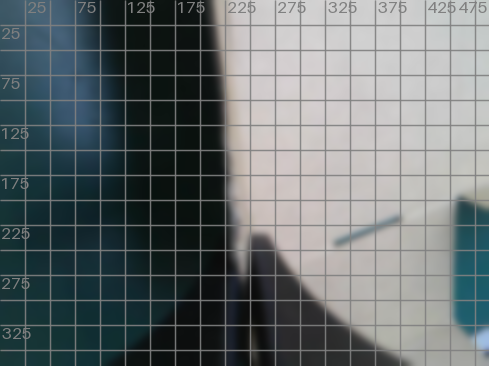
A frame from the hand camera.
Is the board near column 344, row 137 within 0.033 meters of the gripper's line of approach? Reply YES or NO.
NO
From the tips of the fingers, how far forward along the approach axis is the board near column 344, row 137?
approximately 0.110 meters
